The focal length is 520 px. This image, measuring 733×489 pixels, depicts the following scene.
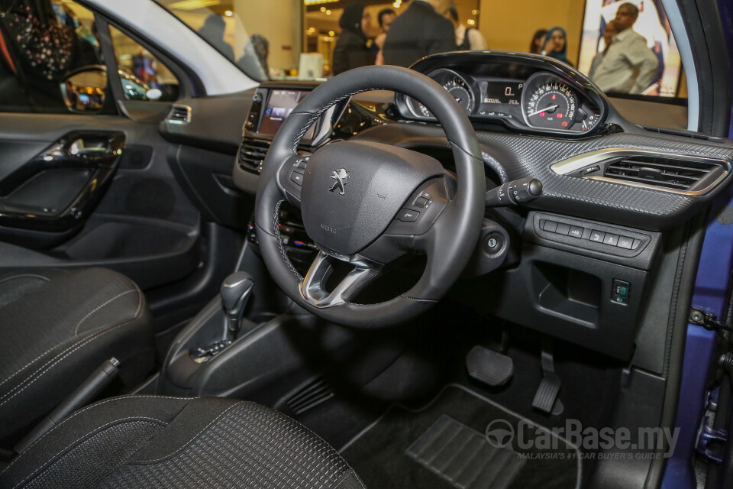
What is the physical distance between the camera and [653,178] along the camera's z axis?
41.2 inches

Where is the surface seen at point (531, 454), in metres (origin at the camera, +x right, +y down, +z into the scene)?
(0.53, 0.67, 1.67)

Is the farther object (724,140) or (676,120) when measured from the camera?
(676,120)

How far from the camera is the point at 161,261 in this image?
2.23 metres

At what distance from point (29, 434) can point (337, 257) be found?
87cm

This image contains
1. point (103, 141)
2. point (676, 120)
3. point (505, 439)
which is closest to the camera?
point (676, 120)

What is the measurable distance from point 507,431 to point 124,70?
2179 millimetres

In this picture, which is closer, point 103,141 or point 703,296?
point 703,296

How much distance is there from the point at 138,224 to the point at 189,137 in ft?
1.73

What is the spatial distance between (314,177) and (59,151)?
1.66m

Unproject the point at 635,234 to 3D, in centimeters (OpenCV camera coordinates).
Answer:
(58, -2, 112)

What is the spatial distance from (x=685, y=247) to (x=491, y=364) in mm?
791

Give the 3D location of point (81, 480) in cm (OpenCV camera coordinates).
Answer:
(-48, 40, 88)

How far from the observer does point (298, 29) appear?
4.63m

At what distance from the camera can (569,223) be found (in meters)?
1.19

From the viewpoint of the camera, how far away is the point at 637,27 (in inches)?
88.3

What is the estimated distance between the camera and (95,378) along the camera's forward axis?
128 centimetres

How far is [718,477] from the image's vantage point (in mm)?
1184

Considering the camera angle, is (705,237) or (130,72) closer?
(705,237)

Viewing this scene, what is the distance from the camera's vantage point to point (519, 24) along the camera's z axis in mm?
4902

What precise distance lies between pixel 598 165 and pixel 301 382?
975 millimetres

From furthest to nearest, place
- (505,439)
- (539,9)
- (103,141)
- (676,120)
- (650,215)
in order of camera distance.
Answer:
1. (539,9)
2. (103,141)
3. (505,439)
4. (676,120)
5. (650,215)

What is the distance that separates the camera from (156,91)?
2.35 metres
